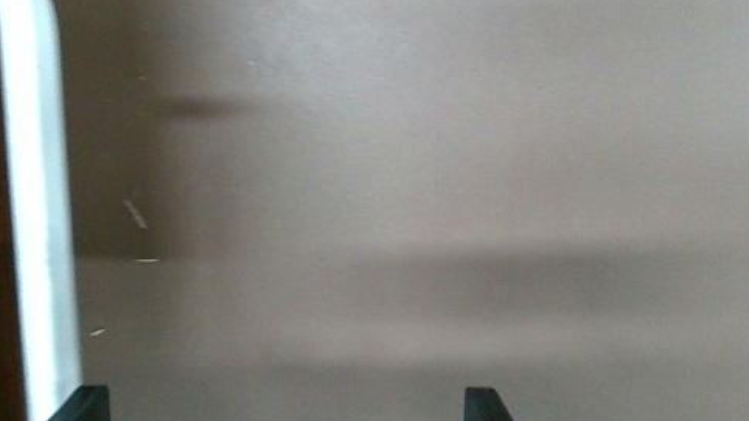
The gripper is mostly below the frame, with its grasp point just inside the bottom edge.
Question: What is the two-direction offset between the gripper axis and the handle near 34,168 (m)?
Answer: The gripper should go 0.074 meters left and 0.063 meters up.

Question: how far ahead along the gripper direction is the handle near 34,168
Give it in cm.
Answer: Estimated 1.5 centimeters.

